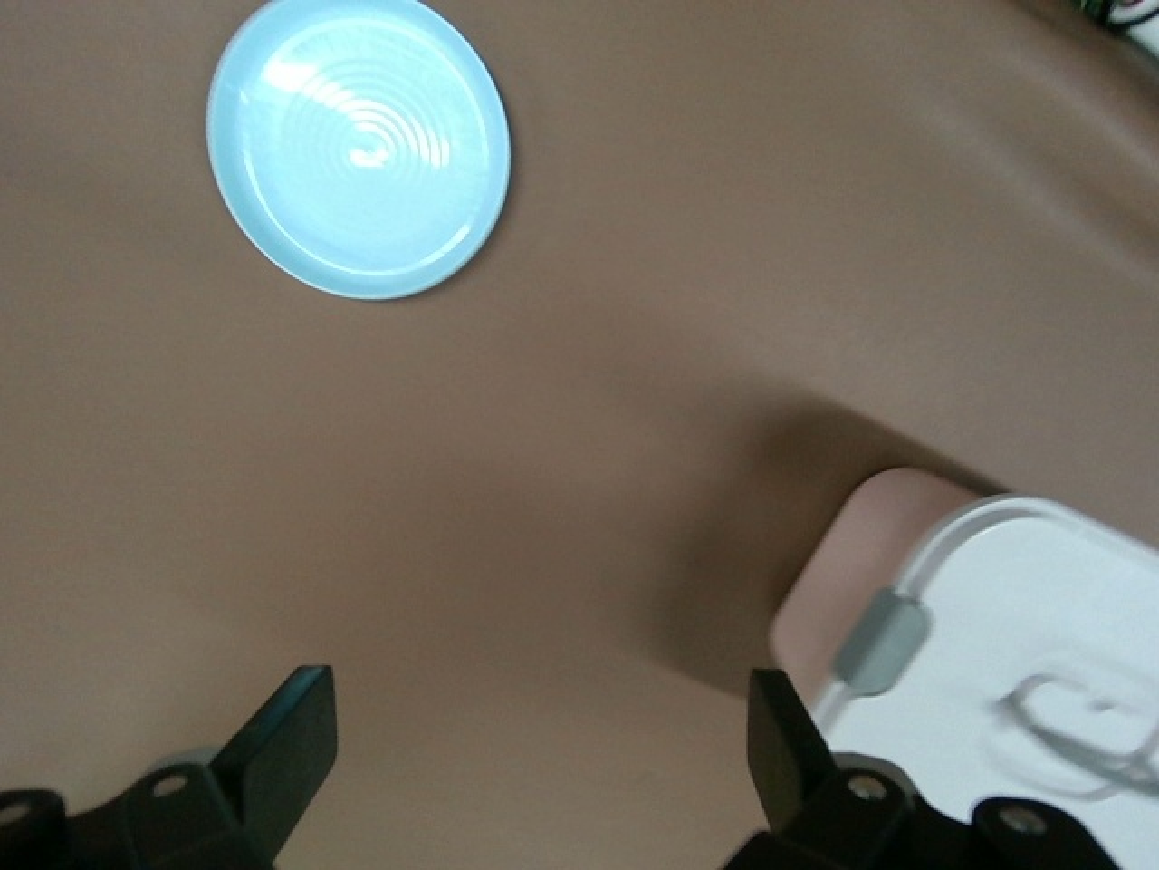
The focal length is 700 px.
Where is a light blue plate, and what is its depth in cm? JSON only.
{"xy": [359, 140], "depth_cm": 45.0}
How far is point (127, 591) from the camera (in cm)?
53.1
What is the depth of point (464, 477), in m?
0.527
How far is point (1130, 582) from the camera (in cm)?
42.2
